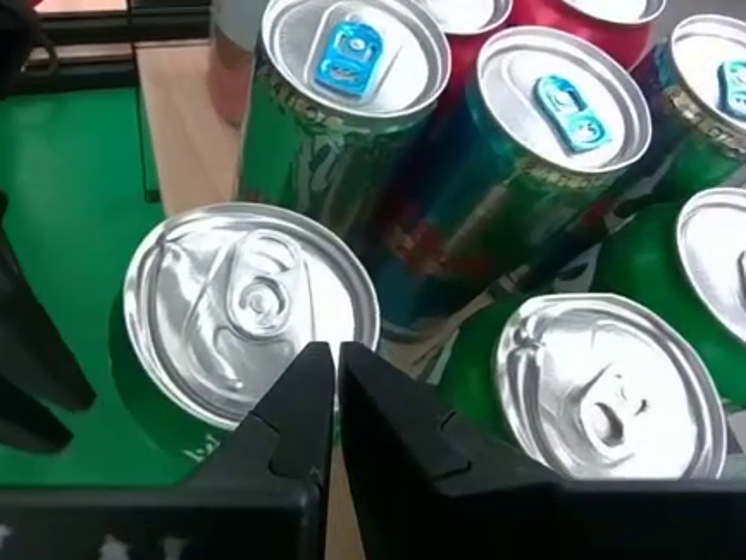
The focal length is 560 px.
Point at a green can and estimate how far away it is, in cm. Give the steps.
Pixel: (350, 74)
Edges: (255, 69), (416, 134)
Span in pixels = sqrt((416 - 255)^2 + (134 - 69)^2) = 174 px
Actual span: about 4.5 cm
Depth = focal length * actual span / span in pixels = 560 * 4.5 / 174 = 14.5 cm
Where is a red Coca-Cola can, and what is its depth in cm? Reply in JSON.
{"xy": [602, 4], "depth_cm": 19.3}
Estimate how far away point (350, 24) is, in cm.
14.7
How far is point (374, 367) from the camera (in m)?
0.091
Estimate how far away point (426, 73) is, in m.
0.147
